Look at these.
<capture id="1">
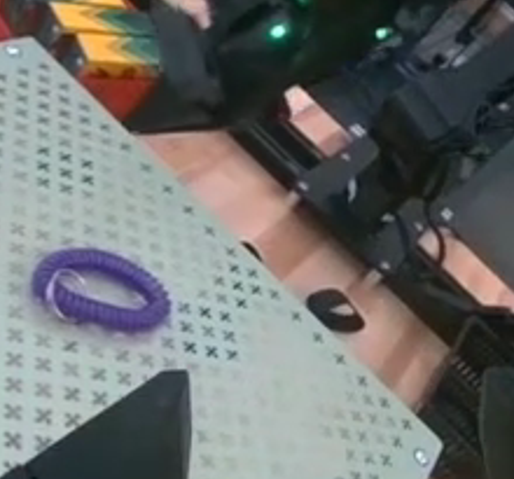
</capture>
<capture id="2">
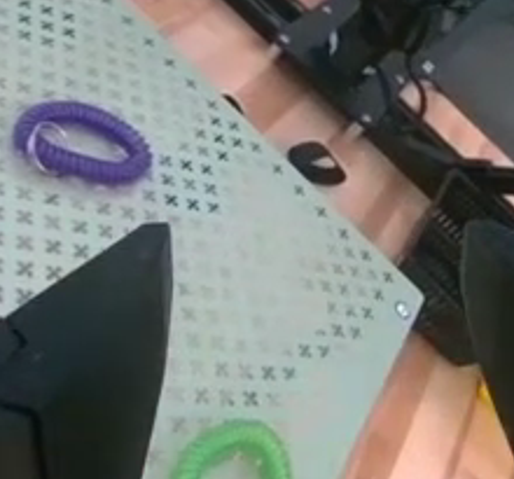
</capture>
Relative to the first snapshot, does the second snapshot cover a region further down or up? Down
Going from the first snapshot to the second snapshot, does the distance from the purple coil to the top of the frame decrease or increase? Decrease
